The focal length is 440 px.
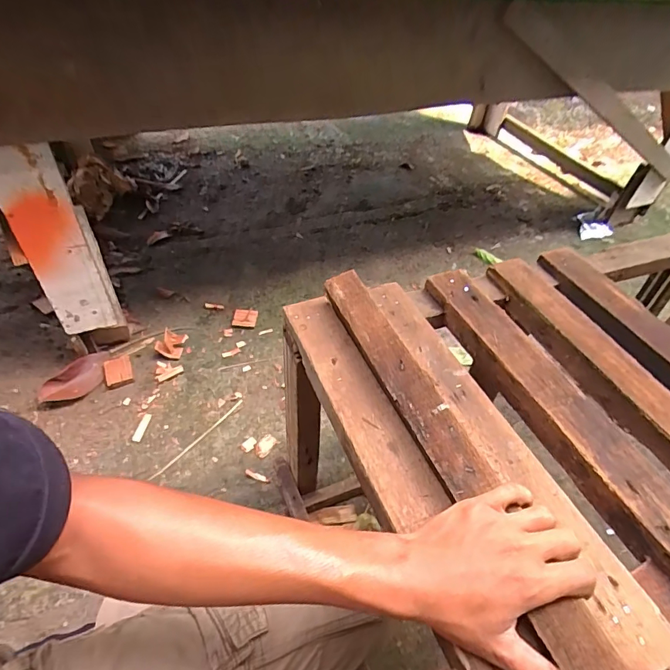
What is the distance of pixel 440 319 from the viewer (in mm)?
614

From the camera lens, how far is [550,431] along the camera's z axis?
0.473 m

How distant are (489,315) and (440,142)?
1842mm

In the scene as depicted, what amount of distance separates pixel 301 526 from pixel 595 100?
4.287 ft

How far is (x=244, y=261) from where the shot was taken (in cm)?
131.0

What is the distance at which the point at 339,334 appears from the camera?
53.0cm

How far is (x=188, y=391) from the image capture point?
3.246ft

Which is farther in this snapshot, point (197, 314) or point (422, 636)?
point (197, 314)

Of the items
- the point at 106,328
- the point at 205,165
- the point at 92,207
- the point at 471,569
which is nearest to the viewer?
the point at 471,569

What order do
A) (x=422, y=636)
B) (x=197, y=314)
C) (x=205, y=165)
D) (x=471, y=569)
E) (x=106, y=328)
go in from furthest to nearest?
1. (x=205, y=165)
2. (x=197, y=314)
3. (x=106, y=328)
4. (x=422, y=636)
5. (x=471, y=569)

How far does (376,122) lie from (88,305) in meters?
1.652

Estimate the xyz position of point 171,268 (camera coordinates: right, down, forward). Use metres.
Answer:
(-0.480, -0.195, 1.300)

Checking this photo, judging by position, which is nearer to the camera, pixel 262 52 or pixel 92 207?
pixel 262 52

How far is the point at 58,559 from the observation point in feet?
0.941

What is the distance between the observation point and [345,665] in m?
0.497

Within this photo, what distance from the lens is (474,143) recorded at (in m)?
2.170

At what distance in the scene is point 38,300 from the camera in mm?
1122

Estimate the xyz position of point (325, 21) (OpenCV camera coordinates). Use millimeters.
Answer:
(-11, -375, 531)

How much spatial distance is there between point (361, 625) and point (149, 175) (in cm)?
160.1

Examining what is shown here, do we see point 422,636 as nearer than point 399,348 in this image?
No

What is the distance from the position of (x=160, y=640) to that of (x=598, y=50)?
135.8 centimetres

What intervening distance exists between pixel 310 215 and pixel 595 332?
3.667 feet

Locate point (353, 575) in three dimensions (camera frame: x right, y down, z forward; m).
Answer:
(0.013, 0.168, 0.311)
